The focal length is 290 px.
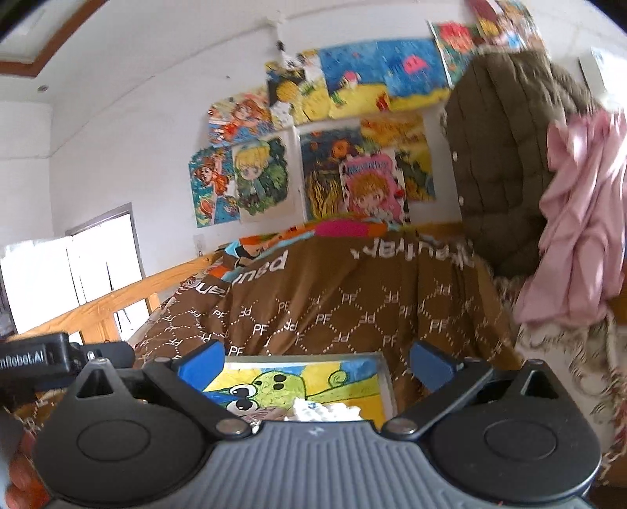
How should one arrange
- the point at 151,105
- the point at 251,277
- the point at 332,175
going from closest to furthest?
the point at 251,277, the point at 332,175, the point at 151,105

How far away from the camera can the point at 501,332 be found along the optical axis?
45.0 centimetres

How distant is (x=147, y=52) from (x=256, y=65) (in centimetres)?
86.1

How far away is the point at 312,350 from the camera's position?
1.895 feet

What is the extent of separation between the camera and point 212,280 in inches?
36.70

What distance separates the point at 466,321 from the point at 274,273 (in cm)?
48.7

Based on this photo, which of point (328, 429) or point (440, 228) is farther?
point (440, 228)

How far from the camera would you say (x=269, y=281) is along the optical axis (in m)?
0.743

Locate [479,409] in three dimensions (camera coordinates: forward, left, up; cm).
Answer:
(5.6, -3.9, -3.3)

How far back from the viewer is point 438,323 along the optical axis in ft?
1.621

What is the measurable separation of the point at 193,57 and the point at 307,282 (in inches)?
54.89

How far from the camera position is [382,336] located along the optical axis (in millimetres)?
574

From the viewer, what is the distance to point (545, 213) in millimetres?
457

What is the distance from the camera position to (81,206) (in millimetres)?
1532

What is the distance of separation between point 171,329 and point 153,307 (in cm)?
21.6

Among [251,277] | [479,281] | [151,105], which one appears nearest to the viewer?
[479,281]

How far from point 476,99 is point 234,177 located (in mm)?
1021

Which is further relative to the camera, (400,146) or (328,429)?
(400,146)

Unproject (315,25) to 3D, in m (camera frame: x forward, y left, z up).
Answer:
(0.970, 0.010, 1.129)

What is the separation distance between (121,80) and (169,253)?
124.1 centimetres

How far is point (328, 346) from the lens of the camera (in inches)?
22.83

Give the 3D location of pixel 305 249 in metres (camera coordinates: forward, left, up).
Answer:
(0.784, 0.033, 0.063)

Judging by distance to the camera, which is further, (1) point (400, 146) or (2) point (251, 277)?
(1) point (400, 146)
